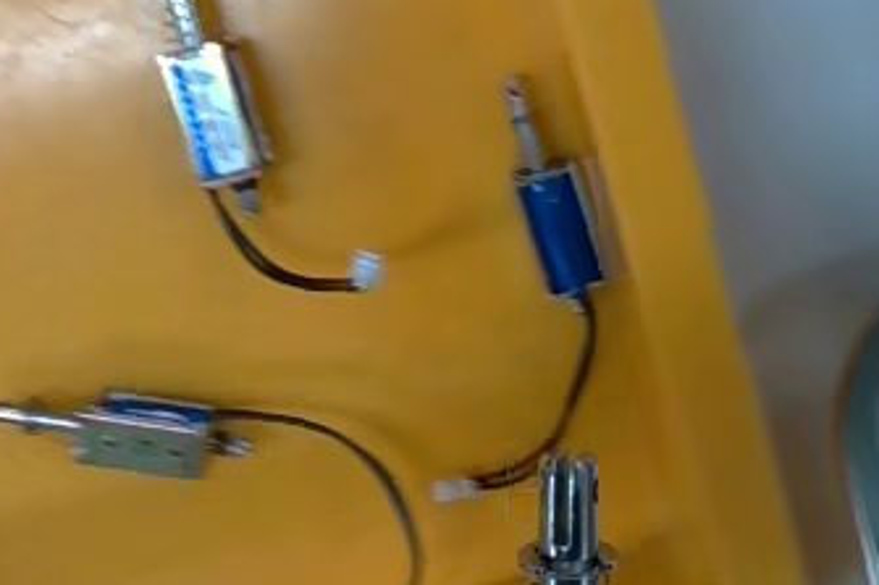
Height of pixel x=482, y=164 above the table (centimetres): 0
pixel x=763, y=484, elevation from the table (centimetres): 7
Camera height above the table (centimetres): 24
